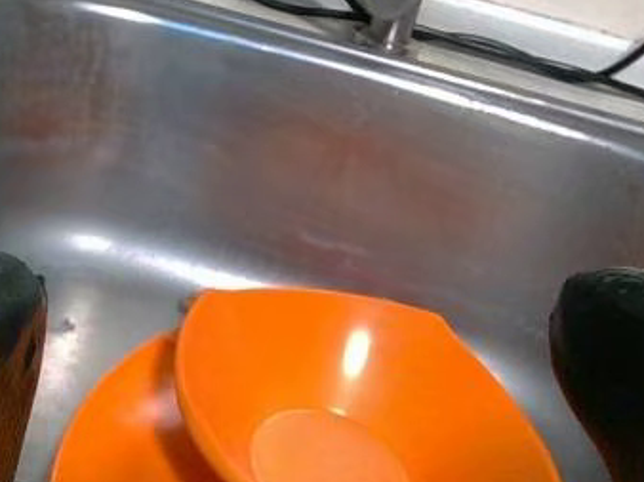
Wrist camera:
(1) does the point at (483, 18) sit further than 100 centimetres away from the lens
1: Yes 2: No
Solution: 2
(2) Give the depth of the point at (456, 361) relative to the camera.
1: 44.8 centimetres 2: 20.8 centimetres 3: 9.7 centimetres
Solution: 1
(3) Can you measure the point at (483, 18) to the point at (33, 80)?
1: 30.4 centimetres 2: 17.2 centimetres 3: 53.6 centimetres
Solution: 1
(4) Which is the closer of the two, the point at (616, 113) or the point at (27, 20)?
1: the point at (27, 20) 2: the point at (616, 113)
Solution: 1
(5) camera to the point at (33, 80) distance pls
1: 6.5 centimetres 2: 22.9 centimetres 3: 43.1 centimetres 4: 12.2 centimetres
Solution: 3
